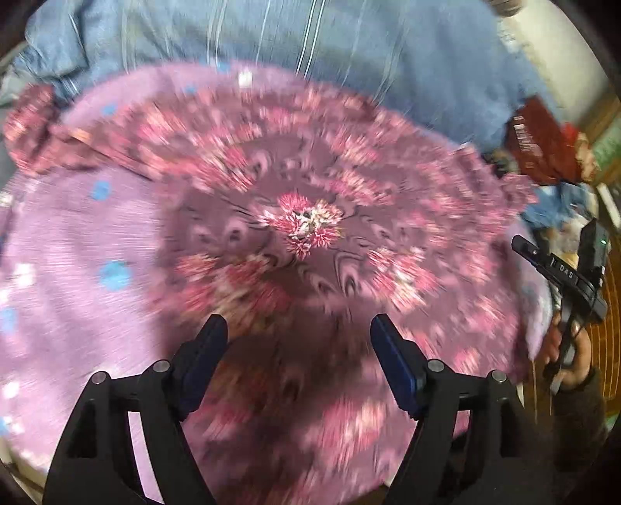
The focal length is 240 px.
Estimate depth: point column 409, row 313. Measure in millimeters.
Maybe 176 millimeters.
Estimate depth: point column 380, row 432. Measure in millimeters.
Maybe 131 millimeters.
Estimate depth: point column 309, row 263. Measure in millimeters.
Maybe 169 millimeters.
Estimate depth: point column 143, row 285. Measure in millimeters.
Maybe 127 millimeters.
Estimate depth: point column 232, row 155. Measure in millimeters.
Maybe 192 millimeters.
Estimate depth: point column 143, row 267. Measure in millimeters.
Maybe 131 millimeters.
